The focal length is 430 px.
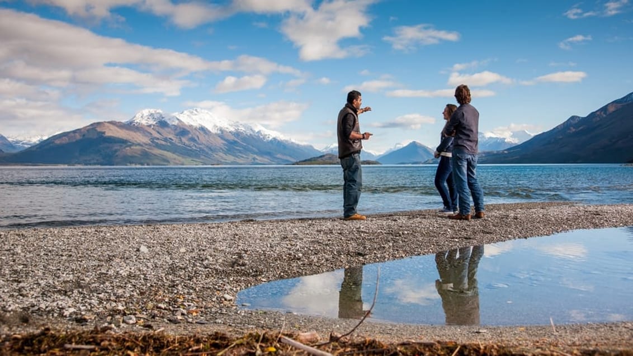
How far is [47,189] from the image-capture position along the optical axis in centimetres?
4619

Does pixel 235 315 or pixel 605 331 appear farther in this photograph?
pixel 235 315

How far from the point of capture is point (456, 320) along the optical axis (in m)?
5.42

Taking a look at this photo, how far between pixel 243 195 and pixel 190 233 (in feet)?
78.0

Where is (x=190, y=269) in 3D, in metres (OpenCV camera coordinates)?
(-2.23, 1.61, 7.63)

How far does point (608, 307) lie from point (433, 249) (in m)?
4.43

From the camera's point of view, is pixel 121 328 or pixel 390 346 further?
pixel 121 328

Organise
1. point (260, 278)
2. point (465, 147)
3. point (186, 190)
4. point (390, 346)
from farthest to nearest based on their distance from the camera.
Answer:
1. point (186, 190)
2. point (465, 147)
3. point (260, 278)
4. point (390, 346)

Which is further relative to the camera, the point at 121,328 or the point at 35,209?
the point at 35,209

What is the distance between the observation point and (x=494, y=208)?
61.5 feet

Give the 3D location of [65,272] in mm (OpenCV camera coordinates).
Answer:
(-4227, 1593, 7266)

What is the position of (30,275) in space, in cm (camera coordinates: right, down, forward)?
(-471, 161, 710)

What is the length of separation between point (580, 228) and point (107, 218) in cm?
1871

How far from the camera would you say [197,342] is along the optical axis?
3613 mm

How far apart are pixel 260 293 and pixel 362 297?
5.23ft

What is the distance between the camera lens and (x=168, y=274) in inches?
289

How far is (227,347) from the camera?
3451 mm

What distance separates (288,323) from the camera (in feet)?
17.0

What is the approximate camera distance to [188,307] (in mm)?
5906

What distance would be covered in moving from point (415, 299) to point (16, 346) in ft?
15.9

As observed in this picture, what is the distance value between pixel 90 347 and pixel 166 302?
8.62 feet

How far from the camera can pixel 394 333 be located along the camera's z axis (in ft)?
15.4

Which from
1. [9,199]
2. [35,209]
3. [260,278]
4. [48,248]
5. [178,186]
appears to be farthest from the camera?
[178,186]
